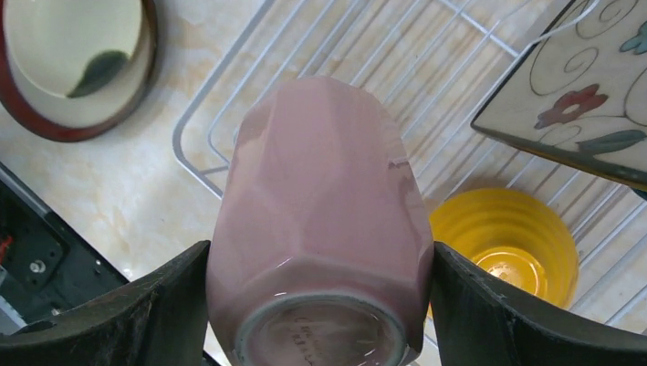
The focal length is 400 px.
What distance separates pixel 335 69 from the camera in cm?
35.8

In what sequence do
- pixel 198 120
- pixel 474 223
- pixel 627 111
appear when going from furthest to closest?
pixel 198 120
pixel 474 223
pixel 627 111

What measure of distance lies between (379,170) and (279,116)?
1.65 inches

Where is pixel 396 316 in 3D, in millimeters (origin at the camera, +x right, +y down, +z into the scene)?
(20, 36, 104)

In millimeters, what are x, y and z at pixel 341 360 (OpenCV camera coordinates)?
(6, 54, 118)

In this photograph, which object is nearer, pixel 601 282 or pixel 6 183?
pixel 601 282

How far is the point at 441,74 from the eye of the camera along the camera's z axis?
0.337 metres

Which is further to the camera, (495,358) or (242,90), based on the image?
(242,90)

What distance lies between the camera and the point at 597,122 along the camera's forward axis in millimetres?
195

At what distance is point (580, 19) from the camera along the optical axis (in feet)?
0.893

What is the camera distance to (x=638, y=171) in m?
0.150

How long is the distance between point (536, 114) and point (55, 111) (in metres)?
0.445

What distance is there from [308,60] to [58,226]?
32.6 cm

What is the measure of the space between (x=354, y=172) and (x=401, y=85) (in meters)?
0.245

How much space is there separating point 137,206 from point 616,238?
1.454 ft

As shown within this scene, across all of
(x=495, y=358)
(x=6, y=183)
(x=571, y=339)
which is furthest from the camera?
(x=6, y=183)

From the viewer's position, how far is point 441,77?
337 mm

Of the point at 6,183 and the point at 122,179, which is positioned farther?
the point at 6,183

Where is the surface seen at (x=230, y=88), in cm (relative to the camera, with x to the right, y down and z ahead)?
(-8.9, -9.0, 38.2)

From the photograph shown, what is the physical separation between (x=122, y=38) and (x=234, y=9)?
0.367ft

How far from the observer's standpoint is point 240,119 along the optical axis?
0.381m

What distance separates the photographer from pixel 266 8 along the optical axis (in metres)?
0.370

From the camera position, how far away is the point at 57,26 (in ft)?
1.333
